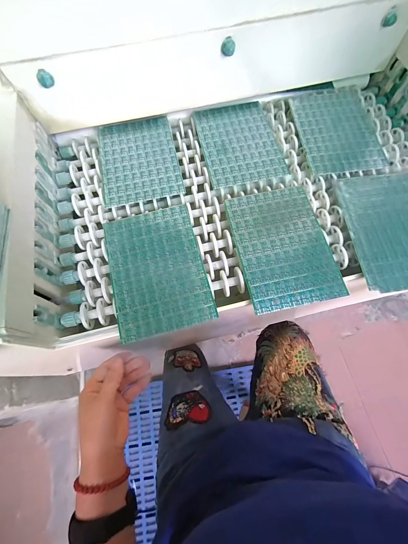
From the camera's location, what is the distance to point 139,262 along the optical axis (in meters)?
0.40

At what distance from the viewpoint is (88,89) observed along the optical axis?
0.46 m

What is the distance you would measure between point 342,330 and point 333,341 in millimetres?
72

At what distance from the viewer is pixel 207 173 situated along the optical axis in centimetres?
46.4

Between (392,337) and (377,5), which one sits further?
(392,337)

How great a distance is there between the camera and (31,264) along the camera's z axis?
1.139 feet

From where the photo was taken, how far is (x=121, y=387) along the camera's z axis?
37.7 centimetres

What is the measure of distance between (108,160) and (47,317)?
0.30m

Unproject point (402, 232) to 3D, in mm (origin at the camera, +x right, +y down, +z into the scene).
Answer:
(311, -62, 401)

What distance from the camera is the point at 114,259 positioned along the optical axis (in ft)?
1.31

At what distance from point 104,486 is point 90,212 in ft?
1.31

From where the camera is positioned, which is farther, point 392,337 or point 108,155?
point 392,337

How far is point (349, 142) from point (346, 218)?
0.17 meters

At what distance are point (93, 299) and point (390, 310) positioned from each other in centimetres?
145.1

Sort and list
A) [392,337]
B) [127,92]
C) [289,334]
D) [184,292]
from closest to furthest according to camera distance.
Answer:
[184,292]
[127,92]
[289,334]
[392,337]

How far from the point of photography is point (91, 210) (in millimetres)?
456

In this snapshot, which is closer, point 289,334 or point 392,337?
point 289,334

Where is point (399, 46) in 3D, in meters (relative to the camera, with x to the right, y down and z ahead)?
(0.382, -0.440, 0.499)

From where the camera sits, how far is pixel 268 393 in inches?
21.97

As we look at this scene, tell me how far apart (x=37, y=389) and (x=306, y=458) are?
880 millimetres

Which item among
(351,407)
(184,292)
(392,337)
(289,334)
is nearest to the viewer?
(184,292)

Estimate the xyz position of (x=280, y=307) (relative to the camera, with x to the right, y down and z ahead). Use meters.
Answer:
(0.109, 0.051, 0.366)

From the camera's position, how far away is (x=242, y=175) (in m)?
0.46
